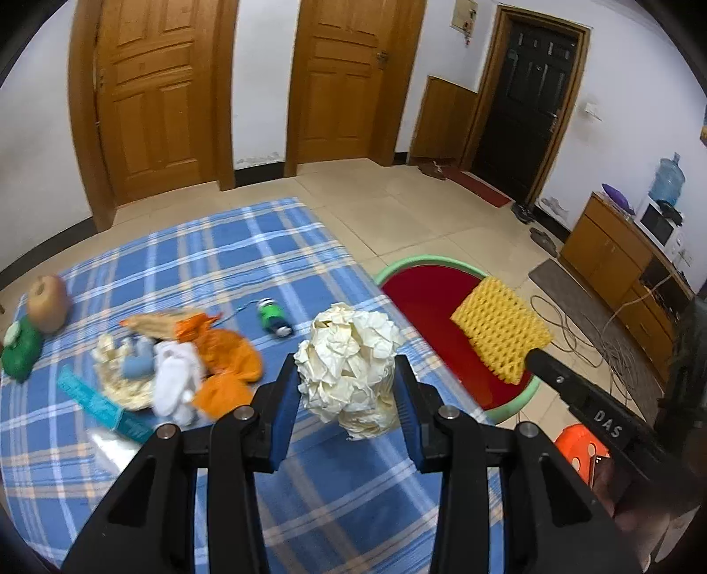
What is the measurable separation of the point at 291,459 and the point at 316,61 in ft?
6.88

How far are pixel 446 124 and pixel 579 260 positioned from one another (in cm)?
167.3

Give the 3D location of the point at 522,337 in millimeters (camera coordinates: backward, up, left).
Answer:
(-179, -35, -133)

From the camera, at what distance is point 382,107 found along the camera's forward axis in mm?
1855

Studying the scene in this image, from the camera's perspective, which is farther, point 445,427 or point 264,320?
point 264,320

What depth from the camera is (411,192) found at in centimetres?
182.7

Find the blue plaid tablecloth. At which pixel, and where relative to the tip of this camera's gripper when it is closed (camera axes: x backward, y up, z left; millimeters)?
(212, 265), offset (-160, 66, 162)

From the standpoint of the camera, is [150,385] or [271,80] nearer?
[150,385]

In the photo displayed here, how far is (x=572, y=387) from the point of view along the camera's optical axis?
118 millimetres

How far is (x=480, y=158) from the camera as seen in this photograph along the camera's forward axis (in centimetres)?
238.9

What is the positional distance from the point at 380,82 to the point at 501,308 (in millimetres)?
2302

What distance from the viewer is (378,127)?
1988mm

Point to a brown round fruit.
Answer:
[47,303]

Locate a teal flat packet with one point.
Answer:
(102, 404)

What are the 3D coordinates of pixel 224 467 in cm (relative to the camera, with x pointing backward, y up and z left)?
(-5.3, -4.5, 3.2)

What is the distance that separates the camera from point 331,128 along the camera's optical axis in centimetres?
184.7

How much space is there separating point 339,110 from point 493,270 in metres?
1.61

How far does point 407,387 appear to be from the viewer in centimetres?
9.3

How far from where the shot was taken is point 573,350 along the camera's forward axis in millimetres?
992

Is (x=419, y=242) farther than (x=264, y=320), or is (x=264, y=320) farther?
(x=419, y=242)
